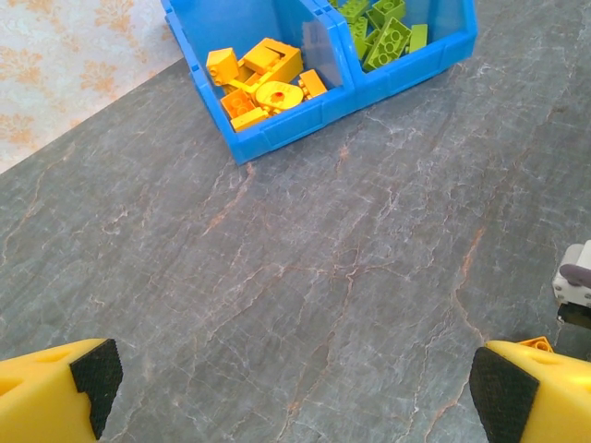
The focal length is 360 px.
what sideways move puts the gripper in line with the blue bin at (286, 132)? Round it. Left 1 centimetre
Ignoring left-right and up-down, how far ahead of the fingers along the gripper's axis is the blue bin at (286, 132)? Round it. 34 centimetres
